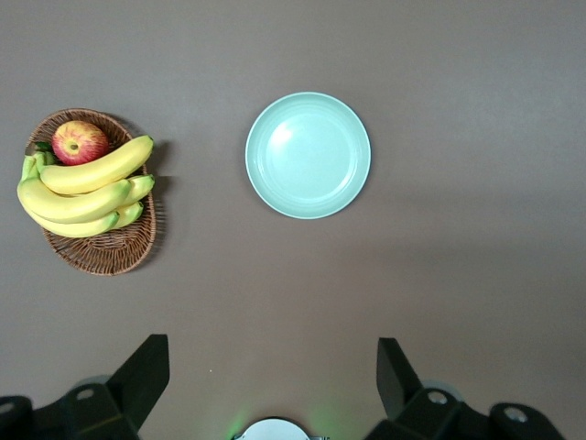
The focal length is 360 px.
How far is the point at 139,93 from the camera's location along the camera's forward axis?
57.6 cm

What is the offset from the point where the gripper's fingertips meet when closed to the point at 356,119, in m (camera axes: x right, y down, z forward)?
(0.104, -0.223, 0.381)

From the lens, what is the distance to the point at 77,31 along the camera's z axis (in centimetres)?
55.9

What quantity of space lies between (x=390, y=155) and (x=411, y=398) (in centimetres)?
51.3

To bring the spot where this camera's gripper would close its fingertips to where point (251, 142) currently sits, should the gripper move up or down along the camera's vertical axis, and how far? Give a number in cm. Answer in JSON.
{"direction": "up", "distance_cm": 19.2}

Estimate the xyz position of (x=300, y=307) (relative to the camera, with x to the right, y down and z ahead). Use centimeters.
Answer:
(0.9, 15.2, 64.5)

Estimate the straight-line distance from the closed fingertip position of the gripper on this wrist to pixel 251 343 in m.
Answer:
0.53

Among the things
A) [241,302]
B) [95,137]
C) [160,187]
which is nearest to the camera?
[95,137]

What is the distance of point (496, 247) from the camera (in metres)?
0.61

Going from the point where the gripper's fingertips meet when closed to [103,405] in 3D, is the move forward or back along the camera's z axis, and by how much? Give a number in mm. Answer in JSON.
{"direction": "back", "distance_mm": 66}

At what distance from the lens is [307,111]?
0.57 m

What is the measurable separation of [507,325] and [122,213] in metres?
0.69

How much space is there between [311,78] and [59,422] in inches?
21.72

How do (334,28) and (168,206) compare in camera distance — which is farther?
(168,206)

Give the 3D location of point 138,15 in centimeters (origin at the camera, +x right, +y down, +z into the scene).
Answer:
(-24.6, -32.7, 55.0)

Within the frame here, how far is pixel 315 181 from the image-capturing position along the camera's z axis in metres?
0.59

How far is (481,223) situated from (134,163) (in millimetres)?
571

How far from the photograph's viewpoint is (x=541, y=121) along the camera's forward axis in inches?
22.12

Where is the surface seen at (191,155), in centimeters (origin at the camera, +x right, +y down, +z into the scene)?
(-17.5, -11.5, 59.5)

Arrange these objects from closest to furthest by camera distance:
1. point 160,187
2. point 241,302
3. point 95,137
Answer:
point 95,137 → point 160,187 → point 241,302

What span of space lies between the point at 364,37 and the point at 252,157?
0.836ft

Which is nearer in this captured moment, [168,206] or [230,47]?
[230,47]

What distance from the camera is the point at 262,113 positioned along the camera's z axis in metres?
0.55

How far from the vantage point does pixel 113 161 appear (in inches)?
20.78

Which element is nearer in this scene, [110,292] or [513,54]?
[513,54]

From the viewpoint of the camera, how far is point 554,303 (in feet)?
2.05

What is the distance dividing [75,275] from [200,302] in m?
0.24
